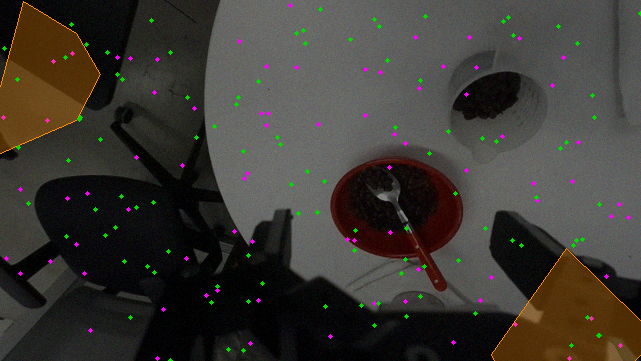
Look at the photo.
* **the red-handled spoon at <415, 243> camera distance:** 51.5 cm
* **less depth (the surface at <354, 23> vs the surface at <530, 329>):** the surface at <530, 329>
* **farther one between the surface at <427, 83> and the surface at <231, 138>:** the surface at <231, 138>
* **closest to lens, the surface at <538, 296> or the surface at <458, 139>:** the surface at <538, 296>
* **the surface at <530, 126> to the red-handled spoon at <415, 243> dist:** 21.6 cm
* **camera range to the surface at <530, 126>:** 37.6 cm
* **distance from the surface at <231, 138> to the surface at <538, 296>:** 46.5 cm
